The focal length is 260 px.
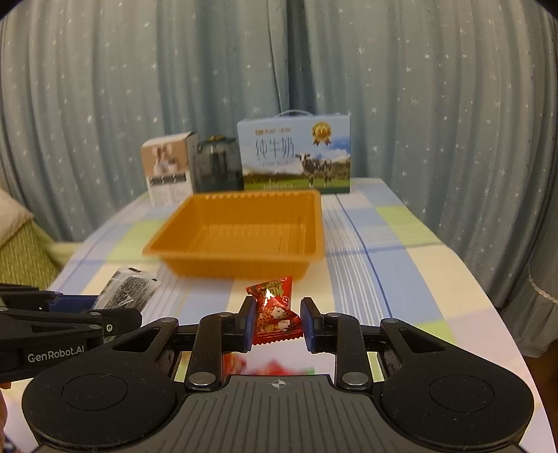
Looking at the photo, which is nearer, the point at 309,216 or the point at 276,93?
the point at 309,216

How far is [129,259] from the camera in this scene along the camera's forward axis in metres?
0.466

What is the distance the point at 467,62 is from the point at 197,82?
983 mm

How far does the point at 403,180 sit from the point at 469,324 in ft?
2.254

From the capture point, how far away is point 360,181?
747 millimetres

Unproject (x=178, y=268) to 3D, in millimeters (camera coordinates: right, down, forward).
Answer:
(-161, 43, 392)

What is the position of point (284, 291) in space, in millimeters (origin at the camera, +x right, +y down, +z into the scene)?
(3, 29, 146)

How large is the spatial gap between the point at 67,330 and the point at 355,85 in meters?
0.873

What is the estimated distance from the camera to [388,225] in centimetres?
50.6

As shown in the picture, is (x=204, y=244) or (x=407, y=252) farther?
(x=204, y=244)

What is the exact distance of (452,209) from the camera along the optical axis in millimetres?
948

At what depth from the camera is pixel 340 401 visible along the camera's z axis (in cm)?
4.9

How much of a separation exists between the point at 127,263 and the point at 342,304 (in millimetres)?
407

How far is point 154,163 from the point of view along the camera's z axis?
620 mm

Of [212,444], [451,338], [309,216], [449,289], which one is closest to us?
[212,444]

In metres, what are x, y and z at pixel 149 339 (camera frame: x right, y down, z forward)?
(-0.045, 0.034, 0.078)

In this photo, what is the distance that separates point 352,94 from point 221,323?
832mm

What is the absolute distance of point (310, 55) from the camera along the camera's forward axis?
0.624 metres

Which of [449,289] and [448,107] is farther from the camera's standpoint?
[448,107]

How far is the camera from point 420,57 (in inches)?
23.55

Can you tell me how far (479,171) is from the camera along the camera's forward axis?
814mm

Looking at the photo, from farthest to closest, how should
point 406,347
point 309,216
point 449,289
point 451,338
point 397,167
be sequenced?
point 397,167 → point 309,216 → point 449,289 → point 451,338 → point 406,347

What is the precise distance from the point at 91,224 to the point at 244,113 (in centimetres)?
91.0
